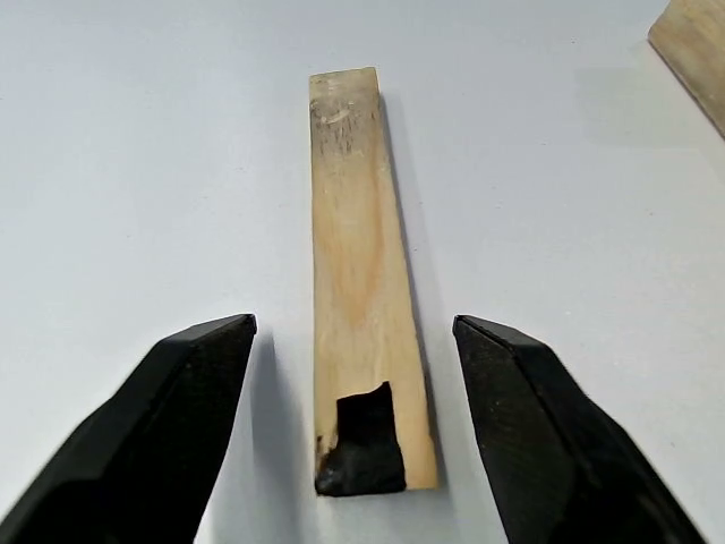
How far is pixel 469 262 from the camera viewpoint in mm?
110

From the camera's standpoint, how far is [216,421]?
0.072 metres

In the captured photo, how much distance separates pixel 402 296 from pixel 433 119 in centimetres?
8.8

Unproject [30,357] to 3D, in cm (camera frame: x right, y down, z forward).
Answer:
(-9.8, 1.8, 10.1)

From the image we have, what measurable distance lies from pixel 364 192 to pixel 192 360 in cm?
7.1

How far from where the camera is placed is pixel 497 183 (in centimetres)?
12.3

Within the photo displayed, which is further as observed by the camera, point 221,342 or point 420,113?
point 420,113

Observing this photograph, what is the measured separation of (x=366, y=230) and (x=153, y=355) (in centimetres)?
6.3

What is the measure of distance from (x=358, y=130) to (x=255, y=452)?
0.106 meters

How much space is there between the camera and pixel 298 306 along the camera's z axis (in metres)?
0.105

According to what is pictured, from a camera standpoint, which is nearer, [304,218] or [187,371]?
[187,371]

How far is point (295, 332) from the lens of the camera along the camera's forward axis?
0.331ft

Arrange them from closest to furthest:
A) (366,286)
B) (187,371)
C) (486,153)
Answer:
(187,371)
(366,286)
(486,153)

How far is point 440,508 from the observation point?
7.9cm

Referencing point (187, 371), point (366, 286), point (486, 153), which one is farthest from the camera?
point (486, 153)

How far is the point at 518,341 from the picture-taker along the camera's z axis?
6.9cm

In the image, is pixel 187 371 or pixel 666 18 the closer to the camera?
pixel 187 371

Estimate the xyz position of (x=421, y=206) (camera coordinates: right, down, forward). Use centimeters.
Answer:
(2.1, -3.2, 12.0)

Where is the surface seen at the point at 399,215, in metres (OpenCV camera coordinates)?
(0.012, -0.025, 0.108)

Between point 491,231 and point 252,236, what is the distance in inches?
3.18

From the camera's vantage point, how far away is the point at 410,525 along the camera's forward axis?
0.078 meters

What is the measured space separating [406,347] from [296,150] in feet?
0.306

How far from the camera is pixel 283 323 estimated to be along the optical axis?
0.102 metres
